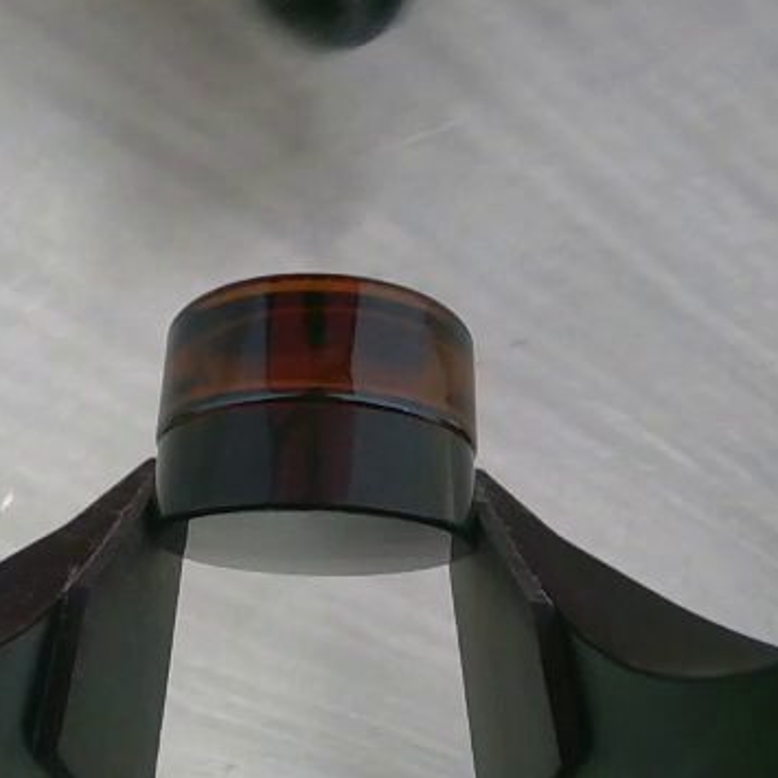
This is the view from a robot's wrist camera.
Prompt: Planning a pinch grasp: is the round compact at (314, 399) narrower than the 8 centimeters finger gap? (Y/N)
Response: Y.

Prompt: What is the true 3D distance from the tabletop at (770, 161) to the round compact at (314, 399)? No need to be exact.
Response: 14 centimeters.

